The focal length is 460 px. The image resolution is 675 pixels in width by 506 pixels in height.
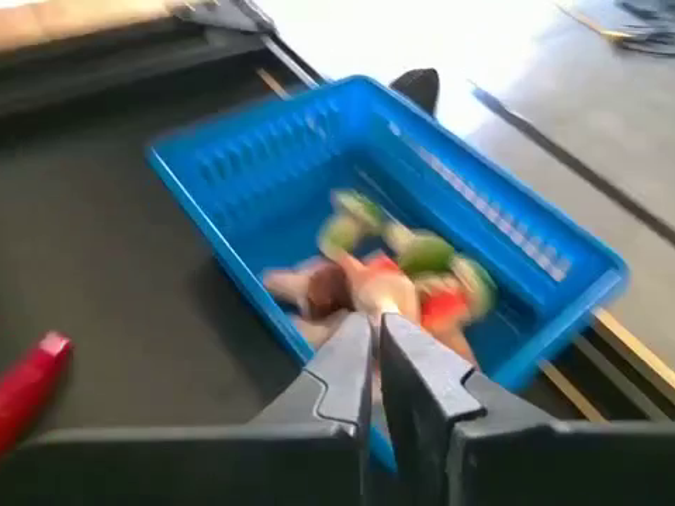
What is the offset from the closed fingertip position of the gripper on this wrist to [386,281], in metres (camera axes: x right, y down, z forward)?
(0.008, -0.008, 0.070)

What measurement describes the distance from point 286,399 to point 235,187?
0.559 ft

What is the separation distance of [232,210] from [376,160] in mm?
83

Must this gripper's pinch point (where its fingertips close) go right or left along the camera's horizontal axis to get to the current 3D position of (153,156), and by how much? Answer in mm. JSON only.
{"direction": "left", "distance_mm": 84}

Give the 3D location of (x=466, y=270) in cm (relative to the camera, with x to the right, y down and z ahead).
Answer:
(5.6, 0.8, 20.0)

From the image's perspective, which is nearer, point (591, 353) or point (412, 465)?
point (412, 465)

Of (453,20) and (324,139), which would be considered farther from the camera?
(453,20)

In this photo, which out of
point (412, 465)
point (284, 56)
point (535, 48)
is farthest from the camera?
point (535, 48)

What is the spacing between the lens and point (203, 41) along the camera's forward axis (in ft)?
1.07

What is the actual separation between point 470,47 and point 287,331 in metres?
2.38

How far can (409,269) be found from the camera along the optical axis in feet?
0.66

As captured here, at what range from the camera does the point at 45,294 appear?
0.21 meters

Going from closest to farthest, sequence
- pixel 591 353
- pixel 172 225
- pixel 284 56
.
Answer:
pixel 591 353 → pixel 172 225 → pixel 284 56

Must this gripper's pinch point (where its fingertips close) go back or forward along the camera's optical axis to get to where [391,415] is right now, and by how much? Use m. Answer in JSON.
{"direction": "back", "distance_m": 0.018}

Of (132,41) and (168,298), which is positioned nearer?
(168,298)

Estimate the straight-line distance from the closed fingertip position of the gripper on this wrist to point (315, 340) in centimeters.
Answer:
6.9

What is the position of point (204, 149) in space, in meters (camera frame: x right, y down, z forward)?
(-0.059, -0.046, 0.205)

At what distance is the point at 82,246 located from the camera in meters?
0.23

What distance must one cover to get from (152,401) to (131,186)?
0.424 feet

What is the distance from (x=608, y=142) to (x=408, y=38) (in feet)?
3.40

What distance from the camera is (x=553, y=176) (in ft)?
5.29

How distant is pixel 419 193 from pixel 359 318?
0.15 metres

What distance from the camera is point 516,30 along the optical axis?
7.720 ft

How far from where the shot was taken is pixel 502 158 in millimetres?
1668

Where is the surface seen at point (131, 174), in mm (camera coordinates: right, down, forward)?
(-118, -45, 264)

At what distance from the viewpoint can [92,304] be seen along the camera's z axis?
0.687 feet

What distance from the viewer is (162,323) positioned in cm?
20.5
